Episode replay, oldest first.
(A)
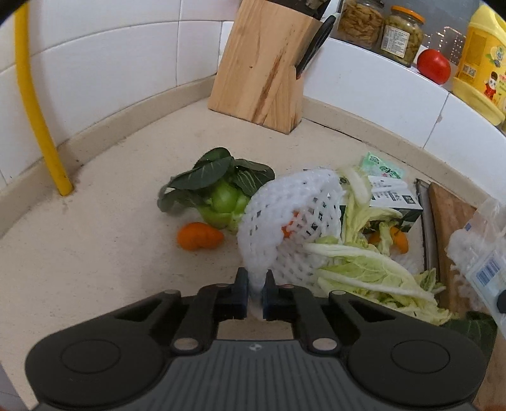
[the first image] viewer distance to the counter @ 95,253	174 millimeters
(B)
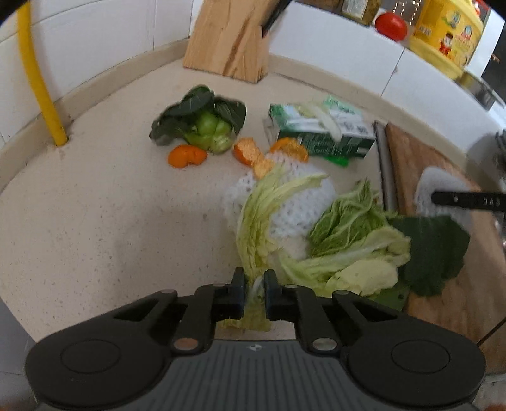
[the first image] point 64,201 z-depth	206 millimeters
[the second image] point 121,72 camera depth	293 millimeters
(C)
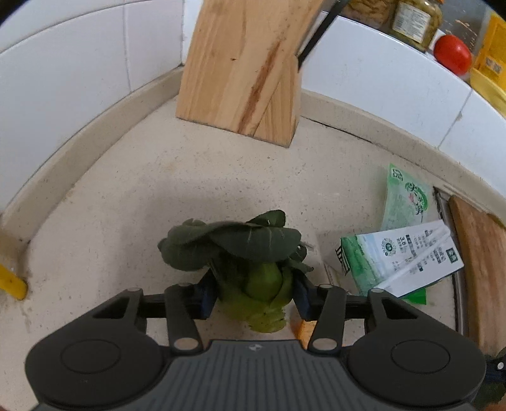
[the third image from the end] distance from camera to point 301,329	69 millimeters
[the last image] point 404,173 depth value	261 millimeters
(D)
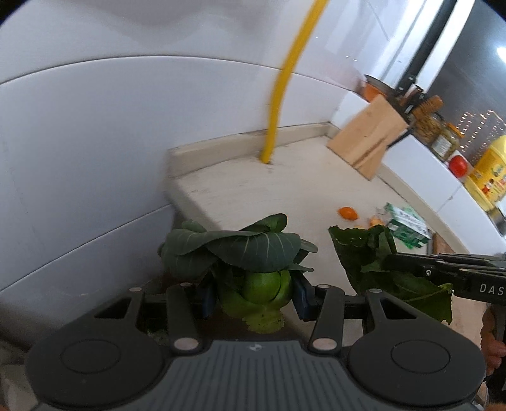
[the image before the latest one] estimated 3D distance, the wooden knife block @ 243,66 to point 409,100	248 millimeters
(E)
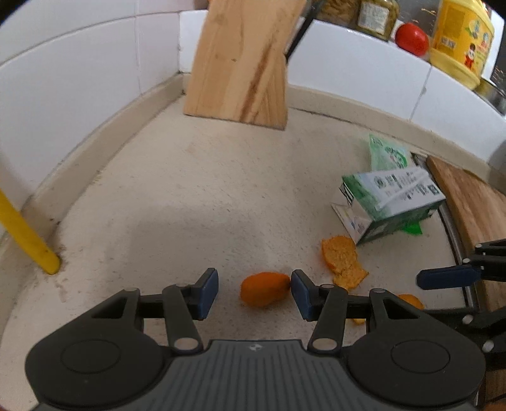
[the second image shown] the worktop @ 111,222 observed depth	179 millimeters
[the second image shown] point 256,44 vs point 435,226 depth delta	140 millimeters
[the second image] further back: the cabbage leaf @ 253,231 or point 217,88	Point 217,88
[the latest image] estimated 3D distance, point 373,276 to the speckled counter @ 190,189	193 millimeters
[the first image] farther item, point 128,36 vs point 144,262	Point 128,36
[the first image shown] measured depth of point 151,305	81 millimeters
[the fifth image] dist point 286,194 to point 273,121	140 millimeters
